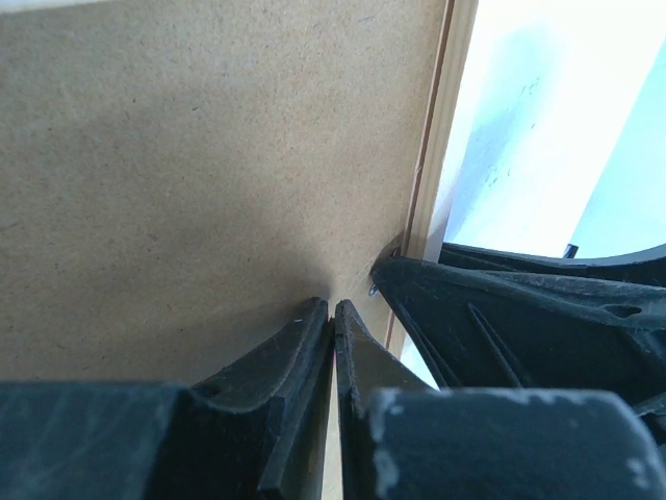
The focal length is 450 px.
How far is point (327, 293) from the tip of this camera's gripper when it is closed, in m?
0.008

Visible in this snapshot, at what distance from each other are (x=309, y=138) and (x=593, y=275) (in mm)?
132

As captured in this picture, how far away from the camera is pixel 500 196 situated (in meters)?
0.265

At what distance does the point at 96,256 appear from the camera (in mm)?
84

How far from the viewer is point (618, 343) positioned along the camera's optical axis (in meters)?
0.126

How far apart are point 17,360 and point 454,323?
12.4cm

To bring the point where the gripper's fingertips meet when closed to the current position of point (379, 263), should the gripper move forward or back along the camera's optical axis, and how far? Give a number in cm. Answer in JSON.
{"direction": "forward", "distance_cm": 2.6}

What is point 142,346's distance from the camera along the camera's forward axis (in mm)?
104

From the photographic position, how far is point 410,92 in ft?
0.444

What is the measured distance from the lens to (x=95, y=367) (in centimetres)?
9.6

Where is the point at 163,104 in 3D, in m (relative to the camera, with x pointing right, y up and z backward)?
(-0.030, 0.025, -0.080)

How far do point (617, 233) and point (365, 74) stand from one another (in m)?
0.639

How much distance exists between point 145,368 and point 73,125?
0.198 feet

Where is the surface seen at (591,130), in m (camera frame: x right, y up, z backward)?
(0.220, 0.101, -0.375)

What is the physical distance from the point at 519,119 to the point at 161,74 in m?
0.200

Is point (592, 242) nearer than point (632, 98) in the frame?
No

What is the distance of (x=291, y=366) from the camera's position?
0.290 ft

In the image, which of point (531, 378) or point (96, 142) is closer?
point (96, 142)

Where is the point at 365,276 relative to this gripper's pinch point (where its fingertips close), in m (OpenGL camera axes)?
(0.014, 0.009, -0.023)

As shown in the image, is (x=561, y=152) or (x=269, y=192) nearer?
(x=269, y=192)

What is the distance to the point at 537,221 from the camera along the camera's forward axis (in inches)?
15.19

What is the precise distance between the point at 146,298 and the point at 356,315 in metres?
0.054

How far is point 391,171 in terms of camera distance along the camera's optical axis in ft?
0.492

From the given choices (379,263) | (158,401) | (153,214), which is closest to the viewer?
(158,401)

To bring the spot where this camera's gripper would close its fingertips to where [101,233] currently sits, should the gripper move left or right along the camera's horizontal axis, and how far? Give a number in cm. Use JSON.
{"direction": "left", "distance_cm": 4.1}

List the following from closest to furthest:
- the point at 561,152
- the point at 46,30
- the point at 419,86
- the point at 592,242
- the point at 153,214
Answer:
the point at 46,30 → the point at 153,214 → the point at 419,86 → the point at 561,152 → the point at 592,242

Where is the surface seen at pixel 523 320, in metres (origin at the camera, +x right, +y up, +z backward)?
(0.061, -0.022, -0.142)
